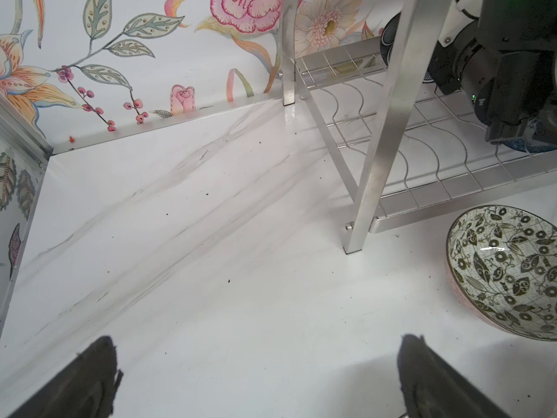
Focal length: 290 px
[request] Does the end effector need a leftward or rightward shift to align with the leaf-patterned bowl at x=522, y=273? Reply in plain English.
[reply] Relative to the gripper, the leaf-patterned bowl at x=522, y=273 is on the right.
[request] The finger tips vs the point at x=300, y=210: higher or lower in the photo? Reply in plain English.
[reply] In the photo, the finger tips appear lower than the point at x=300, y=210.
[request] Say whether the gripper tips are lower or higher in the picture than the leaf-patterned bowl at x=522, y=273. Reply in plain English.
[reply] In the picture, the gripper tips appear lower than the leaf-patterned bowl at x=522, y=273.
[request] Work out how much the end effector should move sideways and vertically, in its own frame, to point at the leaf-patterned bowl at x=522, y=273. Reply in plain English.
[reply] In the end effector's frame, pointing the fingers straight at the leaf-patterned bowl at x=522, y=273 calls for a shift of 275 millimetres to the right and 117 millimetres down.
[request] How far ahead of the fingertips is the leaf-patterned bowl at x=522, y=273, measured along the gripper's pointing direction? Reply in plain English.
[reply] The forward distance from the fingertips along the tool axis to the leaf-patterned bowl at x=522, y=273 is 162 millimetres.
